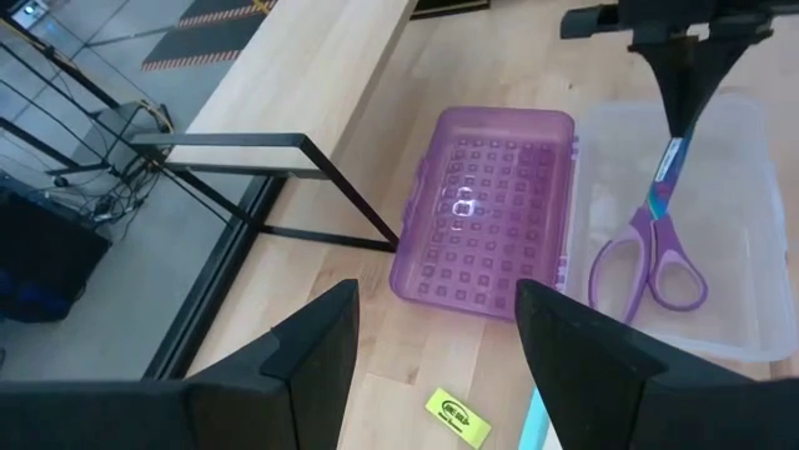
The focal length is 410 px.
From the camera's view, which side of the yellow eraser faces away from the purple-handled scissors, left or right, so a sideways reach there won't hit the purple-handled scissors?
left
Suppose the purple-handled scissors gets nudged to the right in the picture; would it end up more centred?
no
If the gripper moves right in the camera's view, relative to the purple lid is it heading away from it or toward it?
toward it
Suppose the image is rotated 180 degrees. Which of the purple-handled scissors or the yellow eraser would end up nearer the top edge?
the yellow eraser
